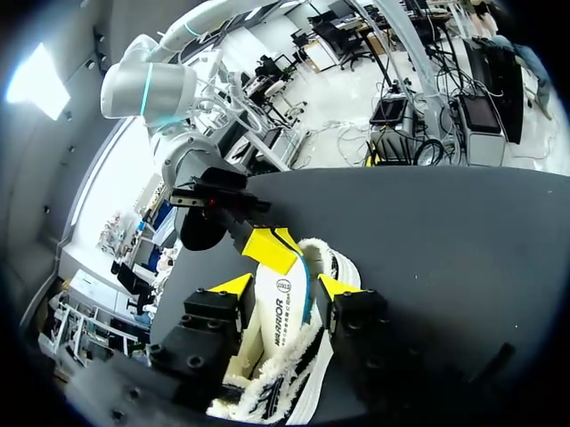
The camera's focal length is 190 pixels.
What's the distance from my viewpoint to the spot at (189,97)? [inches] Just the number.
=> 9
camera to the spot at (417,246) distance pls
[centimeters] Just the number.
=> 14
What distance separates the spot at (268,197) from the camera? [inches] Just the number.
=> 14
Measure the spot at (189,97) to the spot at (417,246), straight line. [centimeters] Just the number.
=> 36
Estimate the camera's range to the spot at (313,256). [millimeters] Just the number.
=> 169
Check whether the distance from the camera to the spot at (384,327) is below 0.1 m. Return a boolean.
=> True
